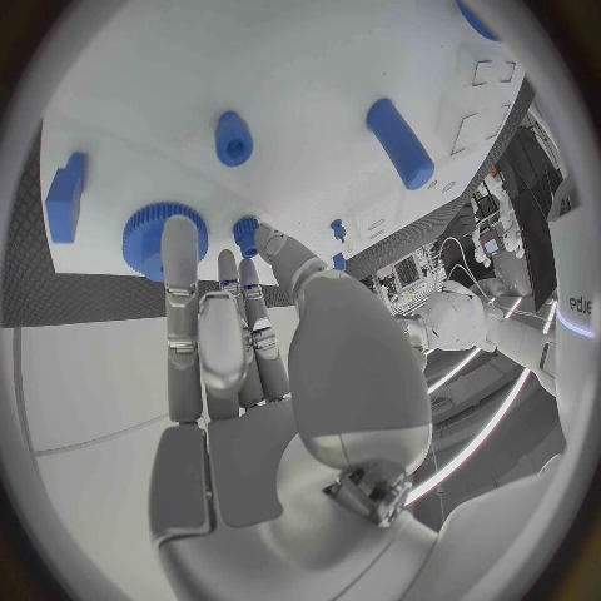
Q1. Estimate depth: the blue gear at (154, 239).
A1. Depth: 3 in.

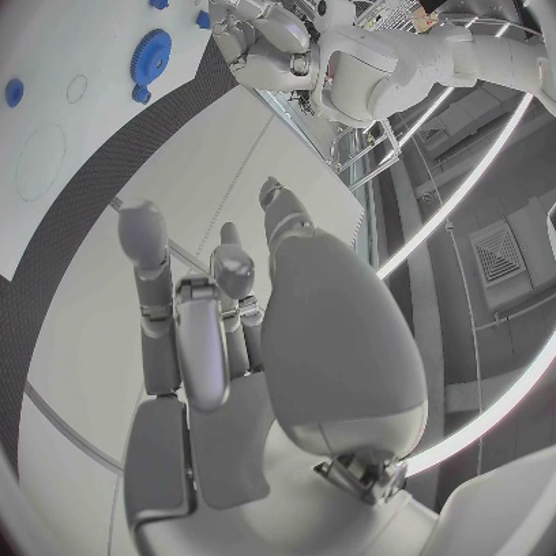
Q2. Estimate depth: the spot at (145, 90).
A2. Depth: 4 in.

